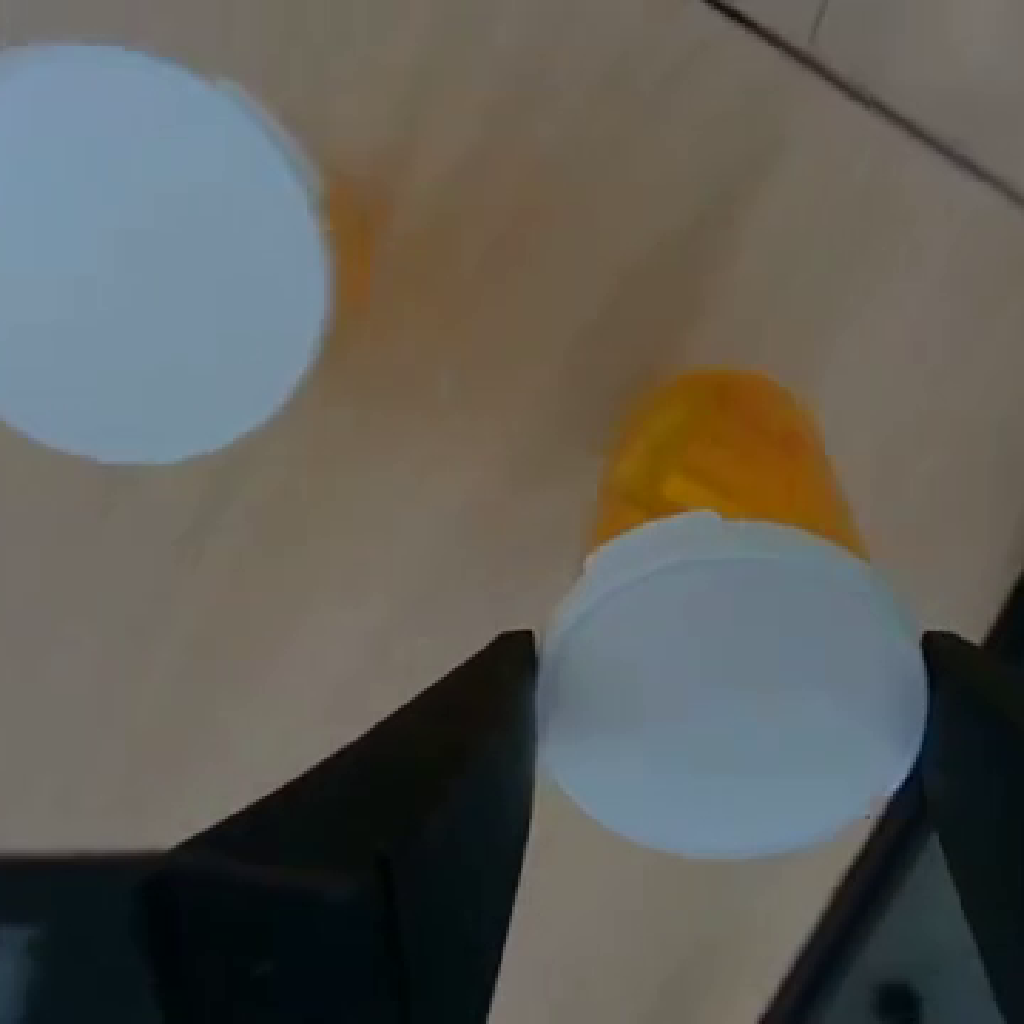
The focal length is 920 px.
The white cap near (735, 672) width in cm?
4.1 centimetres

